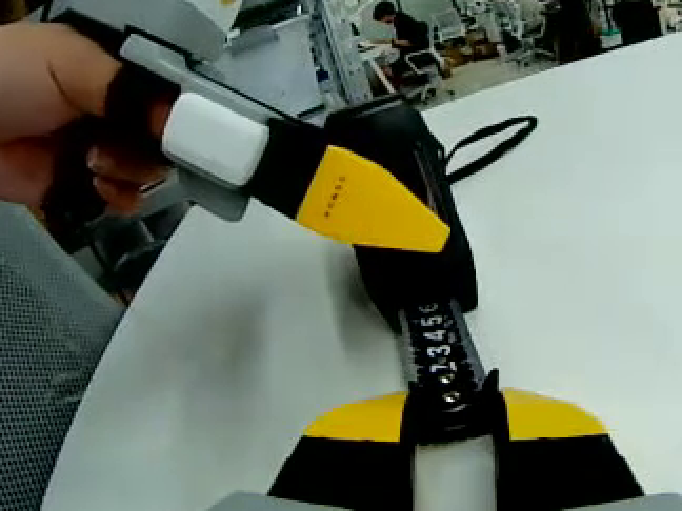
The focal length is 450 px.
> depth of the point at column 664, row 59 relative to the blade seen at column 434, row 341, how much more
[centimeters]
24.6
> Camera distance of the point at column 403, row 326 in centimeters?
16.2
> depth from camera for the point at column 278, row 375
[centimeters]
18.6
